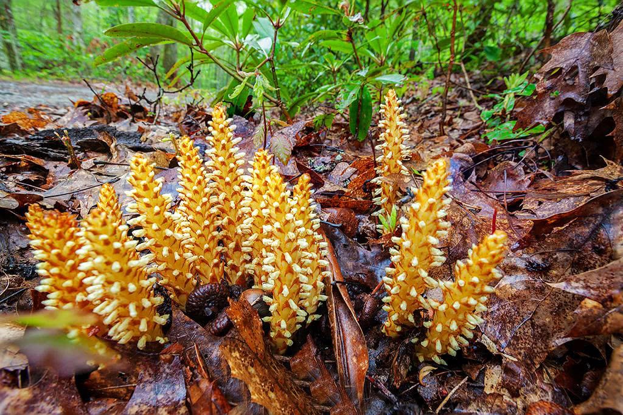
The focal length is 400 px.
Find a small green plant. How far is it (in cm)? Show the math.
Pixel: (505, 110)
Edges: (498, 140), (521, 74)
Size in the image = √((521 − 498)² + (140 − 74)²) = 70 px
Actual size ≈ 11.6 cm
Distance from the camera = focal length × actual size / size in the image = 400 × 11.6 / 70 = 66.3 cm
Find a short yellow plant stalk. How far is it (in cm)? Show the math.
Pixel: (291, 259)
Edges: (280, 175), (291, 344)
Size in the image = √((291 − 280)² + (344 − 175)²) = 169 px
Actual size ≈ 12.7 cm
Distance from the camera = focal length × actual size / size in the image = 400 × 12.7 / 169 = 30.1 cm
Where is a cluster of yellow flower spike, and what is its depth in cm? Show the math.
Pixel: (193, 239)
Edges: (41, 256), (317, 226)
Size in the image = √((317 − 41)² + (256 − 226)²) = 278 px
Actual size ≈ 21.1 cm
Distance from the camera = focal length × actual size / size in the image = 400 × 21.1 / 278 = 30.4 cm
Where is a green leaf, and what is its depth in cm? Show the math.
Pixel: (149, 31)
Edges: (104, 31), (189, 37)
Size in the image = √((189 − 104)² + (37 − 31)²) = 85 px
Actual size ≈ 10.4 cm
Distance from the camera = focal length × actual size / size in the image = 400 × 10.4 / 85 = 48.9 cm
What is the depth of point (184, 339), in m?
0.29
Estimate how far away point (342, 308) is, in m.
0.33
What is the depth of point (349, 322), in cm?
32.4
